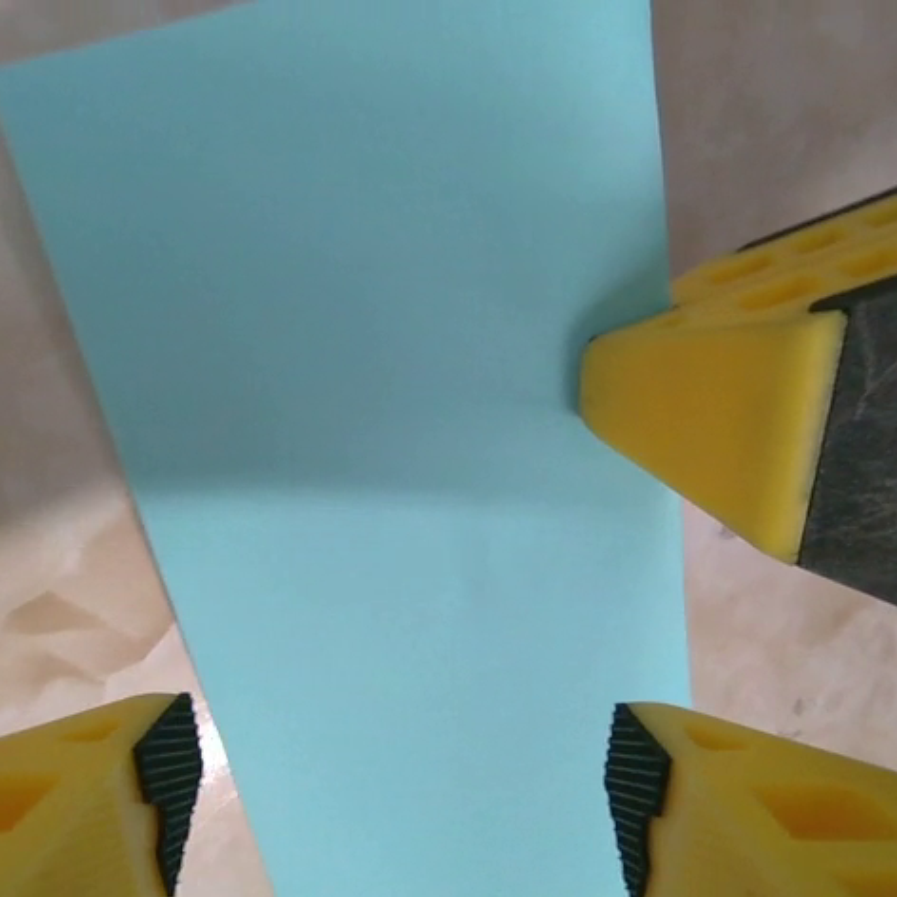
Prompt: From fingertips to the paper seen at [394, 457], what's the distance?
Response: about 2.1 in

